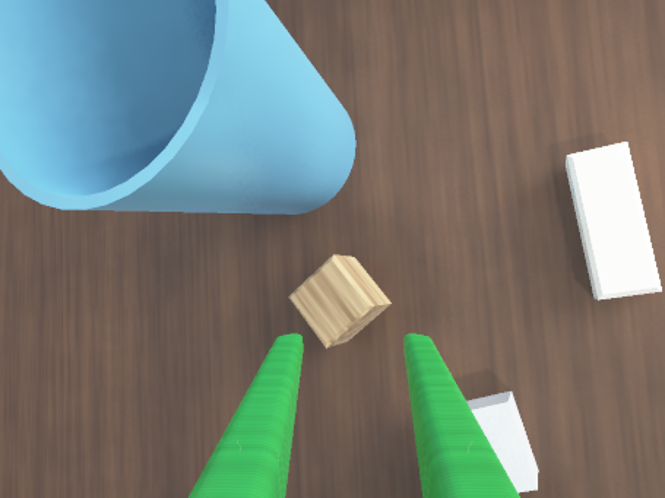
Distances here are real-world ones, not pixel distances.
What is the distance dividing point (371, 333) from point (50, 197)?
0.388 feet

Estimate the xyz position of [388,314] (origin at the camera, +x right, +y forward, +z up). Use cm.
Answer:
(2.1, 19.1, -2.5)

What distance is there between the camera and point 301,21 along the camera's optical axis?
0.212m

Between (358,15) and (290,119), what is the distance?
0.091 meters

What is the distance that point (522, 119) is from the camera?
176 mm

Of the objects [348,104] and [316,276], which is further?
[348,104]

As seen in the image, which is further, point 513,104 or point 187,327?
point 187,327

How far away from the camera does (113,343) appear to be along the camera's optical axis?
9.53 inches

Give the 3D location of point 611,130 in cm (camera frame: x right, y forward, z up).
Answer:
(9.2, 16.4, 3.9)

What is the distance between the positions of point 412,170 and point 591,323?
8.1 centimetres

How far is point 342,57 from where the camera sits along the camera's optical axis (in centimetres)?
20.4

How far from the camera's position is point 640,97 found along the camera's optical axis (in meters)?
0.162

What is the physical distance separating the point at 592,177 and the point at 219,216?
14.6 cm

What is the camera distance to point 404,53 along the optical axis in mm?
194

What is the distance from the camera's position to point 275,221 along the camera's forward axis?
0.694 ft

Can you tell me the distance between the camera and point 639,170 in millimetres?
161

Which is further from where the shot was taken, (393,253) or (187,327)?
(187,327)

